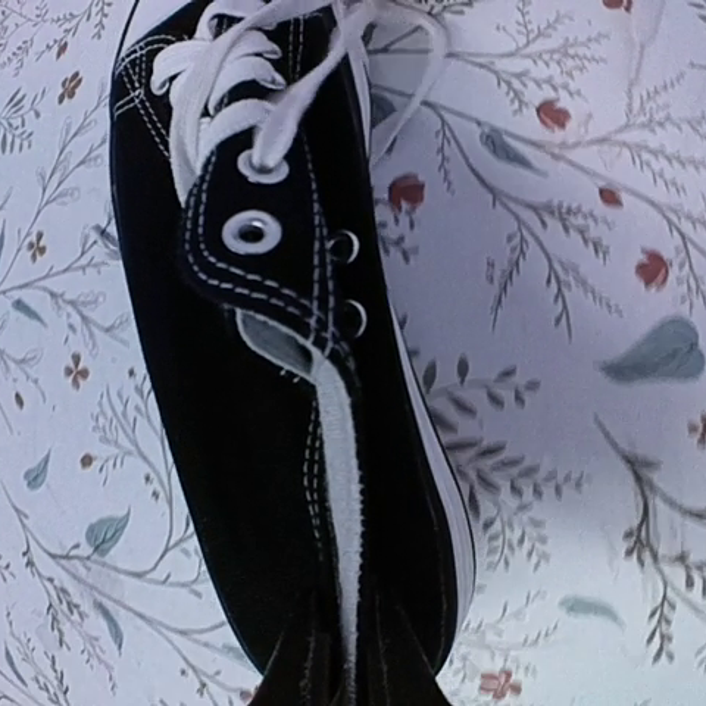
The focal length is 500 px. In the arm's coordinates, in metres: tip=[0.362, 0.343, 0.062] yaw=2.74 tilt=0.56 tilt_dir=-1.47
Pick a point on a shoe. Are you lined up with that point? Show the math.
Shoe: pixel (237, 265)
Where the gripper would land: (348, 606)
Error right in the image ≈ -0.016 m
Error up in the image ≈ 0.067 m
Image right, in the arm's axes = (cos(yaw), sin(yaw)) = (cos(2.74), sin(2.74)) = (-0.920, 0.391)
Image up, in the arm's axes = (-sin(yaw), cos(yaw)) = (-0.391, -0.920)
Move = error right * image right + error up * image up = -0.016 * (-0.920, 0.391) + 0.067 * (-0.391, -0.920) = (-0.011, -0.068) m
Goal = tip + move = (0.362, 0.343) + (-0.011, -0.068) = (0.351, 0.275) m
Length of the move = sqrt((-0.011)^2 + (-0.068)^2) = 0.069 m
Lined up (within 0.02 m)? 0.069 >= 0.02, so no
